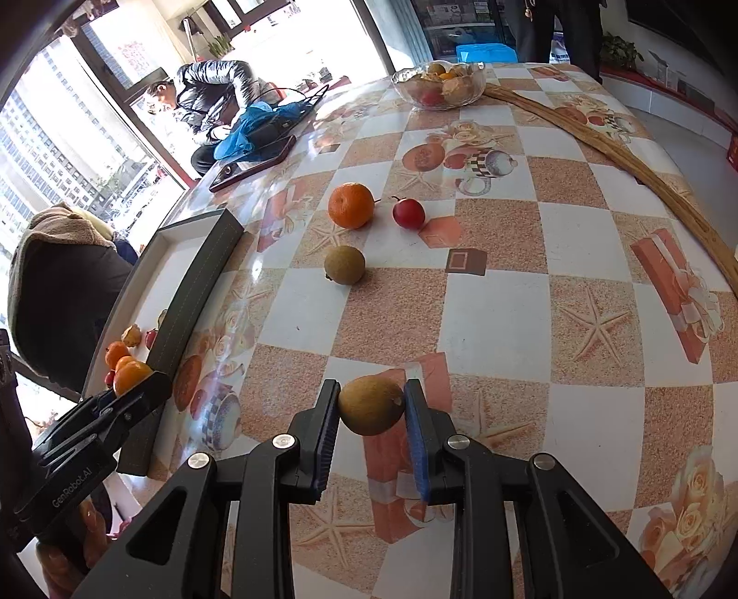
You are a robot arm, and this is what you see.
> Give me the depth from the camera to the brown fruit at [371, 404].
~10.2 cm
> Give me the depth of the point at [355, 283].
~18.6 cm
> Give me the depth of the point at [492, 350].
~13.5 cm
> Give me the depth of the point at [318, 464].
~7.2 cm
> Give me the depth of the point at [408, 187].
~21.6 cm
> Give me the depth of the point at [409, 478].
~12.0 cm
